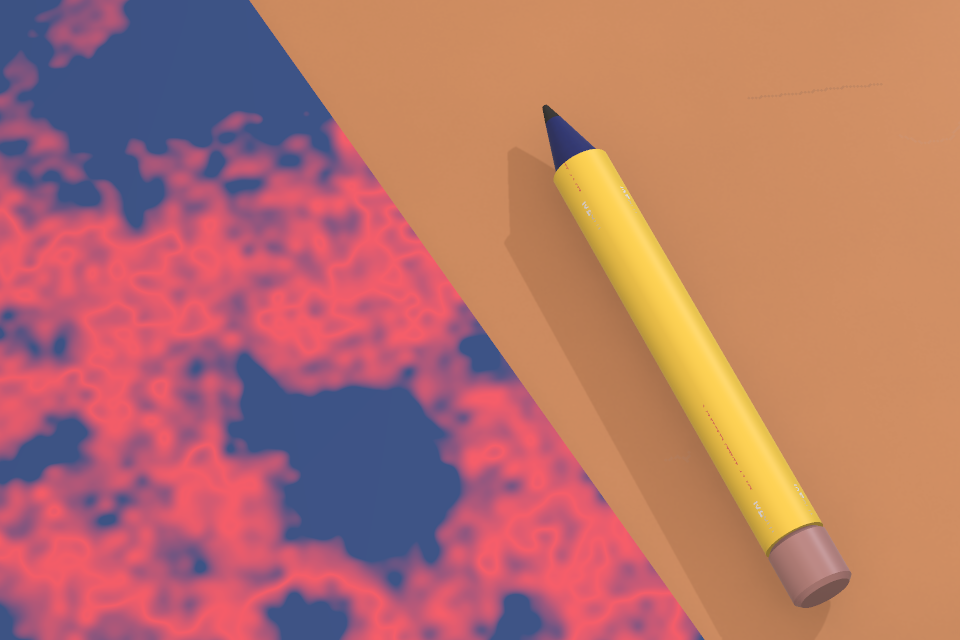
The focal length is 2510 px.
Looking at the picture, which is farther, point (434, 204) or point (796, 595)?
point (434, 204)

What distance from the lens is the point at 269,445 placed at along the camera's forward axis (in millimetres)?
489

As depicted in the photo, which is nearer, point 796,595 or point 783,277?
point 796,595

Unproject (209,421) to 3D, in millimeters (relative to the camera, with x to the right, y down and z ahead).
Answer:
(-53, 20, 491)

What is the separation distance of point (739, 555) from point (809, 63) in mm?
113

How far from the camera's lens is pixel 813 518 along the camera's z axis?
470 mm

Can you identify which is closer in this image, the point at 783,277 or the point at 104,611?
the point at 104,611

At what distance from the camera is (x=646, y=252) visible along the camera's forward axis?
49.5cm

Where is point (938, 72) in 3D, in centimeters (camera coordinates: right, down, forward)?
(9.6, -5.2, 52.8)

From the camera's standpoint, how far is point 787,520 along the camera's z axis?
0.468m

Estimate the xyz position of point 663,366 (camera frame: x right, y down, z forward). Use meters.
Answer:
(0.036, 0.009, 0.488)

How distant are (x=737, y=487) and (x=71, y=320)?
0.449 ft

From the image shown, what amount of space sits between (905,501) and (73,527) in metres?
0.160

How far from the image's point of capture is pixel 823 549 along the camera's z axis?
0.466 metres

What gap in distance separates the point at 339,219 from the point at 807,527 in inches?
4.57

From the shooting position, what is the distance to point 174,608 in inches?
18.64

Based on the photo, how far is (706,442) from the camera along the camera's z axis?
0.481m

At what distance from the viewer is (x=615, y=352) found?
498mm

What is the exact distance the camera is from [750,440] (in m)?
0.476
